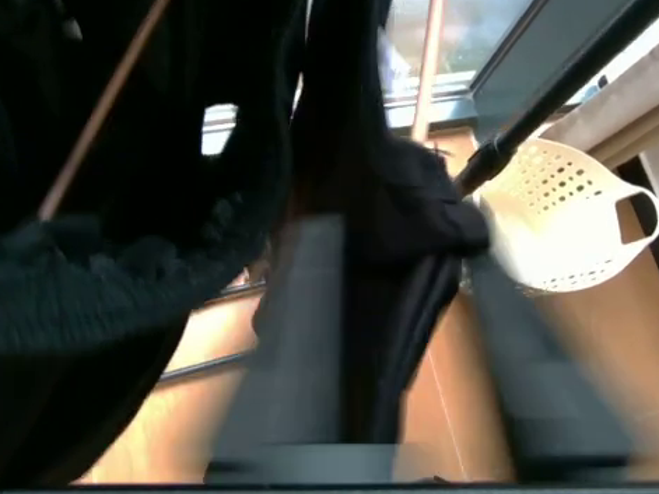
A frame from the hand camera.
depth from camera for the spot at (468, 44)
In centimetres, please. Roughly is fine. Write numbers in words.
one hundred eighteen centimetres
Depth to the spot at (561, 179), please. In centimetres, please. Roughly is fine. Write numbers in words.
one hundred fourteen centimetres
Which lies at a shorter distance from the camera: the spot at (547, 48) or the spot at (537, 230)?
the spot at (547, 48)
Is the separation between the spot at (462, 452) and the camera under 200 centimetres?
yes
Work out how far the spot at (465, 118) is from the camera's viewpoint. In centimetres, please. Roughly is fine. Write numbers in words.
one hundred thirty-seven centimetres
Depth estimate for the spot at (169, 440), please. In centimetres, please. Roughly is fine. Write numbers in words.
one hundred nine centimetres
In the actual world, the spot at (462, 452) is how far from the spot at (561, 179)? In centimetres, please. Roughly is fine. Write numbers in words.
seventy-six centimetres
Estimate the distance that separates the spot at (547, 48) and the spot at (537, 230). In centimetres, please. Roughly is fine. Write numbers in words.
forty-nine centimetres
